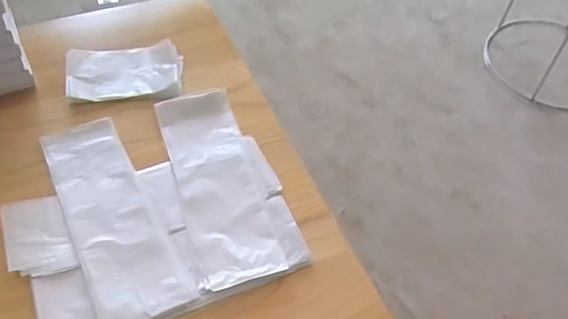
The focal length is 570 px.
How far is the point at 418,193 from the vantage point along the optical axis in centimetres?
117.7

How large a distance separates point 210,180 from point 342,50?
2.943 feet

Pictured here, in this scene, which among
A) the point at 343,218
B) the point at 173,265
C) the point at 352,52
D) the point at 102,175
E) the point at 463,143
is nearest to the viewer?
the point at 173,265

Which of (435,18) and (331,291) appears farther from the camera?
(435,18)

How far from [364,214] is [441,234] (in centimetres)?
15.4

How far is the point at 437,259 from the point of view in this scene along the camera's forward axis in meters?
1.083

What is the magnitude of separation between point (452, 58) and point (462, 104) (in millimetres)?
140

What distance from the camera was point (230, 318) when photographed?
0.522m

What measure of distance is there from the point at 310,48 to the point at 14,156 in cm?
93.1

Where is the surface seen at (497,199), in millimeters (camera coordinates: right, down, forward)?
(434, 82, 1165)

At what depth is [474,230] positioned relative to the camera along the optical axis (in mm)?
1121

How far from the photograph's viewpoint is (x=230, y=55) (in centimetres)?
71.8

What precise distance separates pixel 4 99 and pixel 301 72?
0.815 metres

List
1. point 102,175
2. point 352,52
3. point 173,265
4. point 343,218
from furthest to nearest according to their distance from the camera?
point 352,52
point 343,218
point 102,175
point 173,265

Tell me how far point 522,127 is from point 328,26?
52.5 cm

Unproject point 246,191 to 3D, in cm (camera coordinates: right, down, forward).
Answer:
(-3.9, 3.3, 59.4)

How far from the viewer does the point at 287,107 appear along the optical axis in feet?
4.215

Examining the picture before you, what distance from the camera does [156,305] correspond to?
0.511 meters

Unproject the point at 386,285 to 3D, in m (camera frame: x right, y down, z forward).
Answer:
(0.189, 0.231, 1.053)

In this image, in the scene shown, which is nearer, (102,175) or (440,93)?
(102,175)

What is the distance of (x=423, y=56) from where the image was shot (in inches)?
55.05

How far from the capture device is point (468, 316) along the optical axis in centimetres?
101.7

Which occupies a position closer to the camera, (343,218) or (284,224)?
(284,224)
